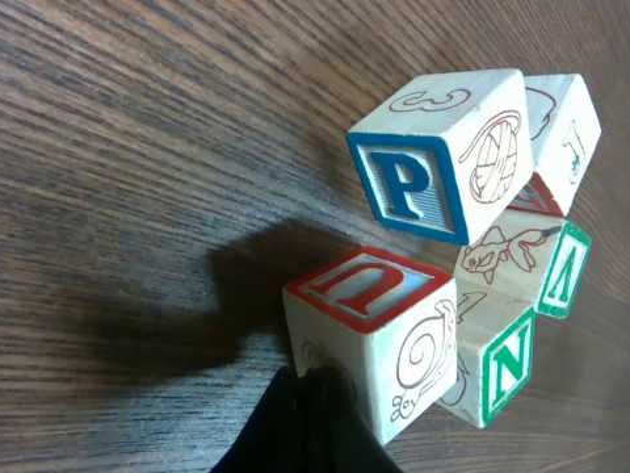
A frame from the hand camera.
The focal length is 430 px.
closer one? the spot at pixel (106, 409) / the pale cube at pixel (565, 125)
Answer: spot at pixel (106, 409)
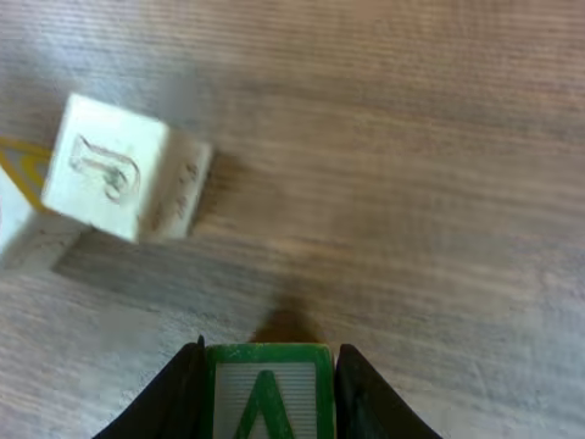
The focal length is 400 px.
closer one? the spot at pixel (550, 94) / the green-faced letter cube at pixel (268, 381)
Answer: green-faced letter cube at pixel (268, 381)
